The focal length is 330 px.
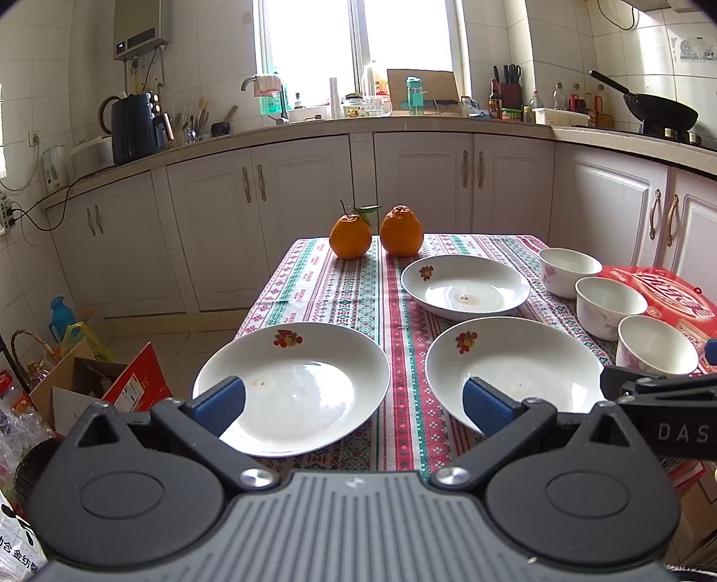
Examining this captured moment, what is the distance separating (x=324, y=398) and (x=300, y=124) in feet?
3.476

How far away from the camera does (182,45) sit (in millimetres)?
1221

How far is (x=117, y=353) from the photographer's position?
4.399 ft

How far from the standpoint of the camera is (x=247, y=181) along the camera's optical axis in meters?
1.177

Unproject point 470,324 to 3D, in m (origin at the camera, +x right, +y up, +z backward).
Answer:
(0.126, -0.026, -0.349)

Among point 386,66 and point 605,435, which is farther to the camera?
point 386,66

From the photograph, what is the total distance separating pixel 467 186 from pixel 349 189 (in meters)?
0.459

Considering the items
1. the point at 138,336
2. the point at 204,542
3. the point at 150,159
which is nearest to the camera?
the point at 204,542

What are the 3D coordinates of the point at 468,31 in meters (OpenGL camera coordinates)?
(0.605, 1.438, -1.270)

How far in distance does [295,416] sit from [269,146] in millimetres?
1102

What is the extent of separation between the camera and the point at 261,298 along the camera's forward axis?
0.503 meters

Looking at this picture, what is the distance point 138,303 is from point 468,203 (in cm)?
158.8

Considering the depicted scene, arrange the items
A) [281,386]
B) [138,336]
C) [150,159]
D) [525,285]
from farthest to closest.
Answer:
[138,336]
[150,159]
[525,285]
[281,386]

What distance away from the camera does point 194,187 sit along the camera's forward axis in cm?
117.2

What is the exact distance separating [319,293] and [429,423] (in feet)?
0.936

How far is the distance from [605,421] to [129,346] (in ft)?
5.896

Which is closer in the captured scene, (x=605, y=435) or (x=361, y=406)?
(x=605, y=435)

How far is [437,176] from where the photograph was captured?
118.3 centimetres

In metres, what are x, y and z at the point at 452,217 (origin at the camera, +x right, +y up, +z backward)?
(0.386, 0.331, -1.262)

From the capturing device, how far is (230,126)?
4.833 feet

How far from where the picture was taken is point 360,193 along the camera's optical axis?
1.216 m

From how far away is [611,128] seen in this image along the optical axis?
1125mm

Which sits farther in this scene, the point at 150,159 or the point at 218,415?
the point at 150,159
